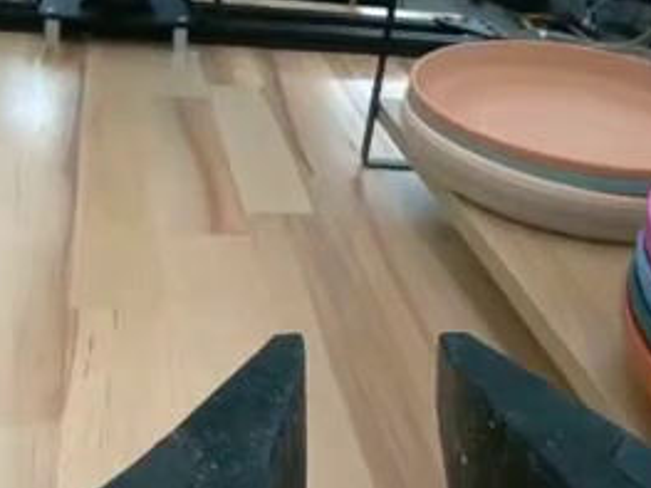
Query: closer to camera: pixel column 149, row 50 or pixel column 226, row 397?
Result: Pixel column 226, row 397, by the look of it.
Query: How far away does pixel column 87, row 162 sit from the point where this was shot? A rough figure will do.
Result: Approximately 49 cm.
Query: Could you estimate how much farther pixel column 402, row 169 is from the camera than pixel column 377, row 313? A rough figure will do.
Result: Pixel column 402, row 169 sits 15 cm further back.
